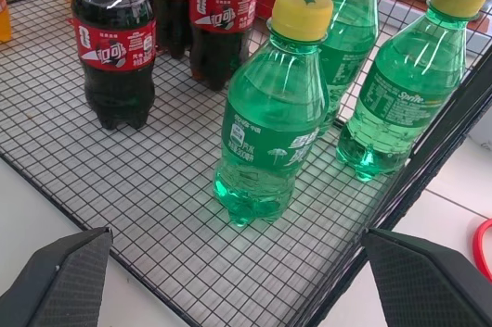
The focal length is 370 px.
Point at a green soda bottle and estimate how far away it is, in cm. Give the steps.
Pixel: (274, 117)
Edge pixels: (226, 99), (324, 116)
Size in the image = sqrt((324 - 226)^2 + (116 - 99)^2) = 99 px
Real size: about 6.0 cm
Distance = focal length * real size / size in the image = 370 * 6.0 / 99 = 22.4 cm
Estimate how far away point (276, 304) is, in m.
0.258
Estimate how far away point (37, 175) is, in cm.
30.3
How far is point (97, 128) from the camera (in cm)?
34.6
